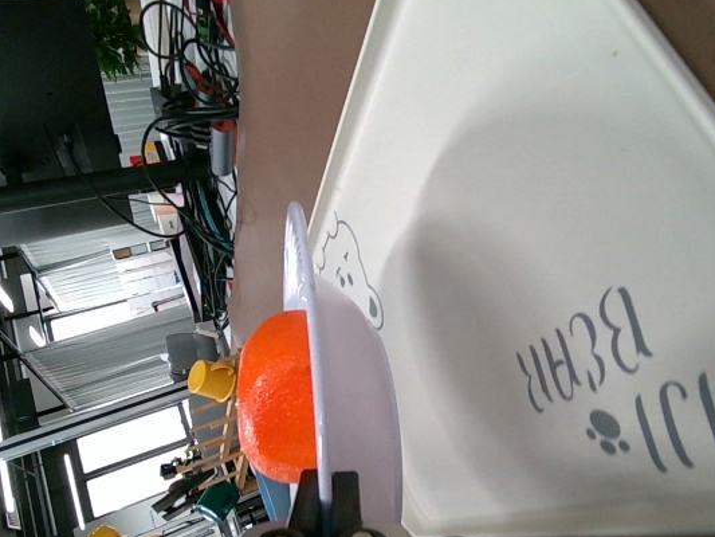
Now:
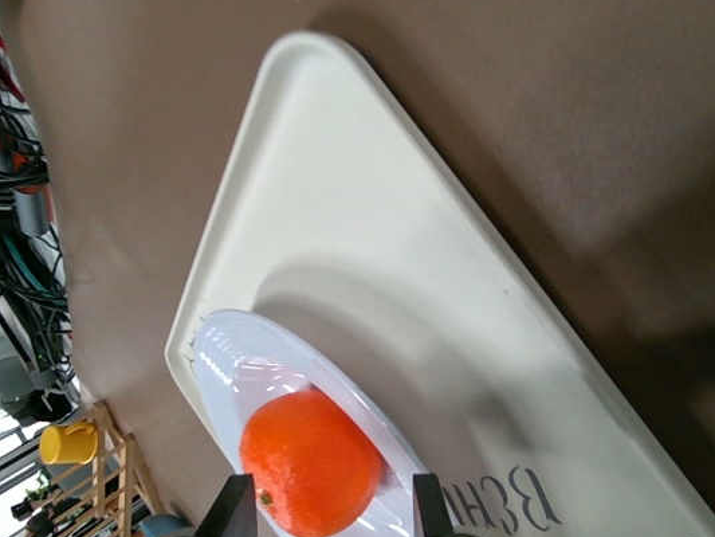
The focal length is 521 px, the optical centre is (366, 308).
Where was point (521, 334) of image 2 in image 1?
[626, 101]
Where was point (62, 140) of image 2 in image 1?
[253, 64]
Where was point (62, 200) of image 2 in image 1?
[245, 134]
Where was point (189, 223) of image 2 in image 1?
[339, 107]
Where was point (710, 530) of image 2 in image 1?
out of view
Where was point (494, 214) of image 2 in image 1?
out of view
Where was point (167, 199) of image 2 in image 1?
[324, 88]
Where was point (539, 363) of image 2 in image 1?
[643, 130]
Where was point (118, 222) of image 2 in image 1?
[284, 133]
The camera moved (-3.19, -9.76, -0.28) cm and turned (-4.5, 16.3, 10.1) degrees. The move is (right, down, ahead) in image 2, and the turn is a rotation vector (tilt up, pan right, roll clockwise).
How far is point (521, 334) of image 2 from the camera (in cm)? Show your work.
In image 1: (626, 101)
Lens distortion: small
With the camera's turn undone = (626, 101) rotated by (4.5, -16.3, -10.1) degrees = (426, 44)
Disparity in y = 44 − 334 = -290 px
Pixels from centre = 44 − 308 = -264 px
Depth = (focal length × move down − pixels from centre × move ahead) ÷ disparity = (521 × (-9.76) − (-264) × (-0.28)) ÷ (-290) = (-5084.96 − 73.92) ÷ (-290) = -5158.88 ÷ (-290) = 17.8 cm
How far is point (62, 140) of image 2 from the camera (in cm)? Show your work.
In image 1: (253, 64)
Lens distortion: small
With the camera's turn undone = (253, 64) rotated by (4.5, -16.3, -10.1) degrees = (19, 19)
Disparity in y = 19 − 140 = -121 px
Pixels from centre = 19 − 308 = -289 px
Depth = (focal length × move down − pixels from centre × move ahead) ÷ disparity = (521 × (-9.76) − (-289) × (-0.28)) ÷ (-121) = (-5084.96 − 80.92) ÷ (-121) = -5165.88 ÷ (-121) = 42.7 cm
